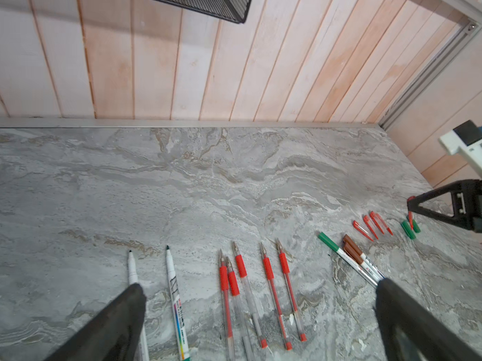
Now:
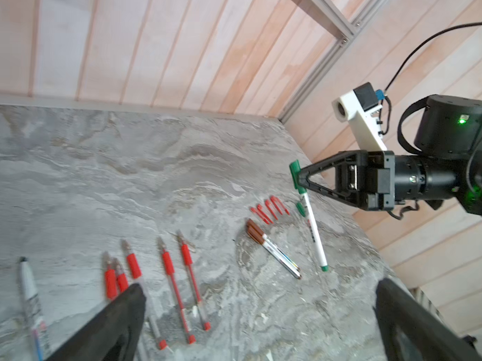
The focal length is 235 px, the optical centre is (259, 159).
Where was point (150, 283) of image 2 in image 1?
[253, 284]
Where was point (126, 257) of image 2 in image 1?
[235, 257]
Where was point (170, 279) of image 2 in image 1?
[270, 283]
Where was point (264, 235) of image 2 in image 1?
[363, 255]
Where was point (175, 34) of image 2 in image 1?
[276, 55]
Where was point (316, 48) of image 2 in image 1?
[431, 42]
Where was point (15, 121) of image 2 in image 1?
[162, 140]
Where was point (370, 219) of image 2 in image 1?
out of view
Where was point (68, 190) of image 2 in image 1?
[194, 195]
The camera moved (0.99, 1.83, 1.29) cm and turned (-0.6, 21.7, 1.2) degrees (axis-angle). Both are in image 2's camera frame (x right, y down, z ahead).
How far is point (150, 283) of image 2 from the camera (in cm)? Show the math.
In image 1: (253, 284)
Lens distortion: small, but non-square pixels can throw off triangulation
Depth by eye ≈ 31.3 cm
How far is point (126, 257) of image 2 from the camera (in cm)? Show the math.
In image 1: (235, 257)
Lens distortion: small, but non-square pixels can throw off triangulation
Depth by eye ≈ 31.4 cm
